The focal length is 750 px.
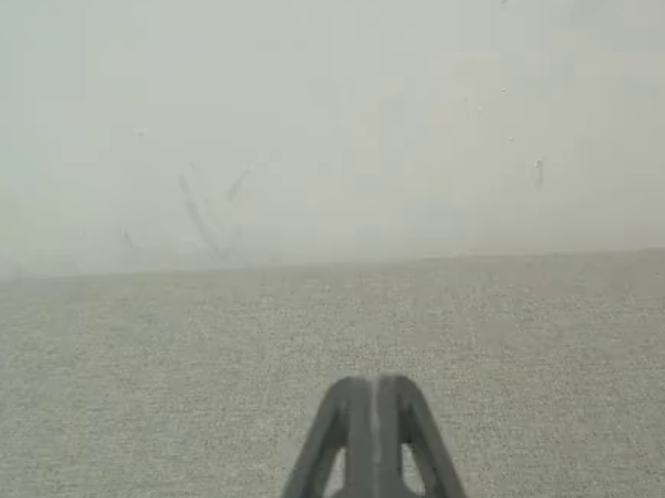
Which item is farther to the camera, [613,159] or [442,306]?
[613,159]

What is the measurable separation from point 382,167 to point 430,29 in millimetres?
105

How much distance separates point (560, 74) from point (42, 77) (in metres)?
0.36

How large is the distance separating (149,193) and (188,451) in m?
0.33

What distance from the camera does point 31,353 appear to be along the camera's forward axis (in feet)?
1.30

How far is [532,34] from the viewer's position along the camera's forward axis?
51.8 centimetres

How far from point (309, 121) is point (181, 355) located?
0.25 m

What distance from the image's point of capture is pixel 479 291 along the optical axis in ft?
1.33

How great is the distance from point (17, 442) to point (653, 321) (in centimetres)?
30.1

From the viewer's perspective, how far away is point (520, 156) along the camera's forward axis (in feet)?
1.84

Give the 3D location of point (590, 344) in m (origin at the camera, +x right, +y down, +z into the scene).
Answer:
(0.122, 0.045, 0.343)

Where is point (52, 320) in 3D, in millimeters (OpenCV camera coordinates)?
(-152, 40, 424)

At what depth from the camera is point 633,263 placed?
1.399 feet

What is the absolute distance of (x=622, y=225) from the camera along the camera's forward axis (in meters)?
0.58

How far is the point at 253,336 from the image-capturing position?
15.10 inches

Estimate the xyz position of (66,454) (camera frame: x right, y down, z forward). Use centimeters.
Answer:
(-11.1, 8.6, 31.7)

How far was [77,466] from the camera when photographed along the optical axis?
1.013ft

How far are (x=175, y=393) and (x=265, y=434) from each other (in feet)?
0.19

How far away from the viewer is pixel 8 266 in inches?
25.68
